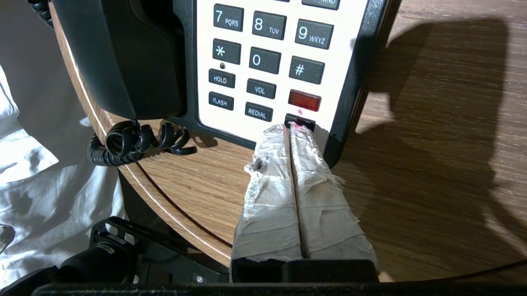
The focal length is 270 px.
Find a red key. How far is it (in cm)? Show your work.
Position in the image: (304, 100)
Edge pixels: (289, 96), (320, 104)
Apparent size = √((320 − 289)² + (104 − 96)²) = 32 px
Actual size ≈ 1.4 cm
Distance from the camera = focal length × actual size / apparent size = 270 × 1.4 / 32 = 11.8 cm
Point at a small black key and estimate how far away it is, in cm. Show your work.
Position in the image: (299, 122)
Edge pixels: (285, 119), (315, 124)
Apparent size = √((315 − 285)² + (124 − 119)²) = 30 px
Actual size ≈ 1.4 cm
Distance from the camera = focal length × actual size / apparent size = 270 × 1.4 / 30 = 12.6 cm
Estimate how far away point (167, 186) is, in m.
0.22
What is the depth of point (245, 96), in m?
0.12
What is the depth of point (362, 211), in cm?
15.7
